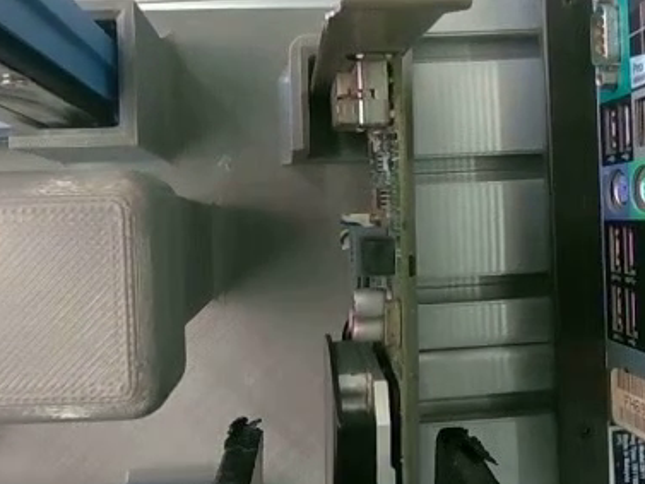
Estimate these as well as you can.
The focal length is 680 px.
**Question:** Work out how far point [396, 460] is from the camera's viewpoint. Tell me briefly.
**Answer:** The distance from the camera to point [396, 460] is 14 cm.

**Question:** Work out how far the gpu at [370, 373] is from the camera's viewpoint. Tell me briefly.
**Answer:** The distance from the camera to the gpu at [370, 373] is 14 cm.

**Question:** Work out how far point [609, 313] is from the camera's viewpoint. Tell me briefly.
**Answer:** The distance from the camera to point [609, 313] is 21 cm.

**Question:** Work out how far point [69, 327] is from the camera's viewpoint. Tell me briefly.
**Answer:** The distance from the camera to point [69, 327] is 7 cm.

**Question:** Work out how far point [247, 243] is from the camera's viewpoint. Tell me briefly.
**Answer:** The distance from the camera to point [247, 243] is 22 cm.

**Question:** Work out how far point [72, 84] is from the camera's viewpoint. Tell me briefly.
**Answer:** The distance from the camera to point [72, 84] is 15 cm.

